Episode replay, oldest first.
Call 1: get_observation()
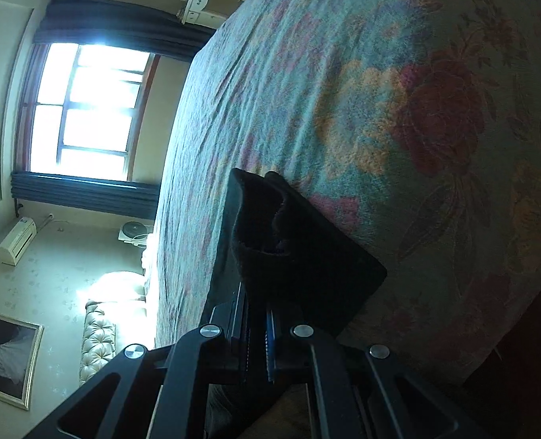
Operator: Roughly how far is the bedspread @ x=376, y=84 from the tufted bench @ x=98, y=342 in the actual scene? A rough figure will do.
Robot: 2.11 m
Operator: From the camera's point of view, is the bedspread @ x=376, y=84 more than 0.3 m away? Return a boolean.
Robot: false
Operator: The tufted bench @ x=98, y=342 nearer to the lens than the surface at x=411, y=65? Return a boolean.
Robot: false
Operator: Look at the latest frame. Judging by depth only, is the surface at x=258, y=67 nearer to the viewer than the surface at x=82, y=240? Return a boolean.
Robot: true
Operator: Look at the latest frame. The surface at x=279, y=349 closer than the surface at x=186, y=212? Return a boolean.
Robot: true
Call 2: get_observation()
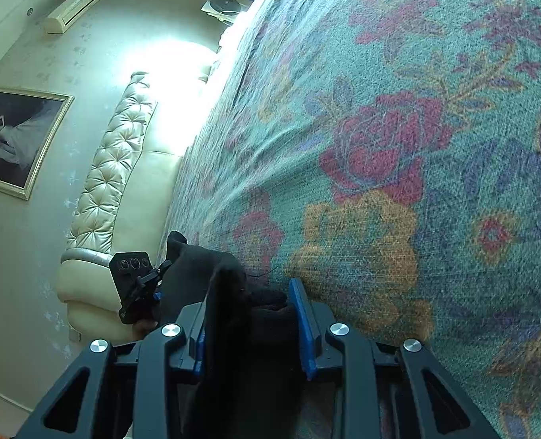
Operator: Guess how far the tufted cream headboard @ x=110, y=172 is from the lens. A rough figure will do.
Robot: 1.20 m
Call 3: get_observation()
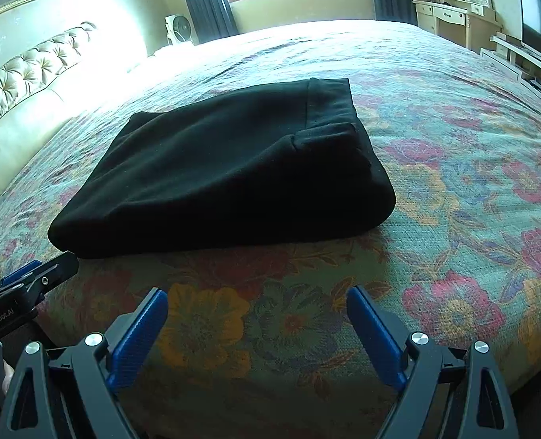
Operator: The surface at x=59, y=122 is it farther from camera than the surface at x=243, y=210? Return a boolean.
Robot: true
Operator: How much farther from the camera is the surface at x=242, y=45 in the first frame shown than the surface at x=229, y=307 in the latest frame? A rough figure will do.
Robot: 0.22 m
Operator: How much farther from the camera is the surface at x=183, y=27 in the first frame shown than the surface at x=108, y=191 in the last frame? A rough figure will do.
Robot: 1.91 m
